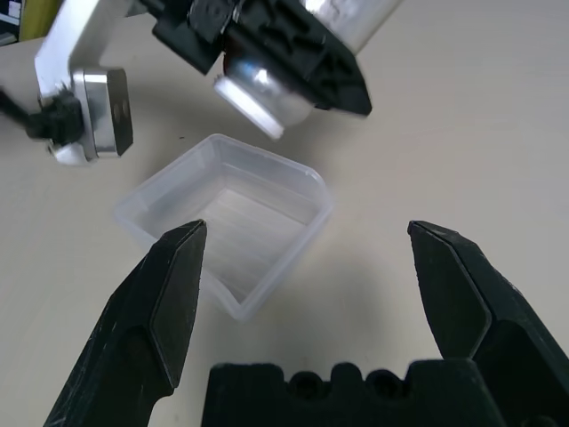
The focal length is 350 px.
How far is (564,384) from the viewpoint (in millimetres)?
63

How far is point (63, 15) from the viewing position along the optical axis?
161 mm

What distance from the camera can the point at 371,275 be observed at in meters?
0.23

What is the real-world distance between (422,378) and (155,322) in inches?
2.16

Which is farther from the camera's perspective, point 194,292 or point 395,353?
point 395,353

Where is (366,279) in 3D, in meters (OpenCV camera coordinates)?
(0.058, 0.043, 0.226)

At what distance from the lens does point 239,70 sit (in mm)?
176

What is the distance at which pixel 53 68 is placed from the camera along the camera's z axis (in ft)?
0.55

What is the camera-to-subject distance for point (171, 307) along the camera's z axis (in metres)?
0.09

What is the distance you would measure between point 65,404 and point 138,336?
18mm

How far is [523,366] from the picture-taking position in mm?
71

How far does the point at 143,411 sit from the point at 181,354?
1.9cm

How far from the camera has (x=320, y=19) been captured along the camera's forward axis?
0.17 m

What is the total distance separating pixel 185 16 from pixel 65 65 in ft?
0.20

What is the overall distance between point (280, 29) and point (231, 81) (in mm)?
36

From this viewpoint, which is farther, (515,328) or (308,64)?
(308,64)

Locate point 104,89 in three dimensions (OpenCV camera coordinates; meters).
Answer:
(-0.086, -0.062, 0.173)

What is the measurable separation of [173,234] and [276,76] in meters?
0.10

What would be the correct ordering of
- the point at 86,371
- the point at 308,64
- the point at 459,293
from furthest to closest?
the point at 308,64, the point at 459,293, the point at 86,371

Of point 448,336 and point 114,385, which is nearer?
point 114,385

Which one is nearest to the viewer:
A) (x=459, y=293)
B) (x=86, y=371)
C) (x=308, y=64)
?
(x=86, y=371)

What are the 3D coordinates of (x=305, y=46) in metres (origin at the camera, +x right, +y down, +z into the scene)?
(0.013, -0.080, 0.166)

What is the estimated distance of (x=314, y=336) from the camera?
20.1 cm
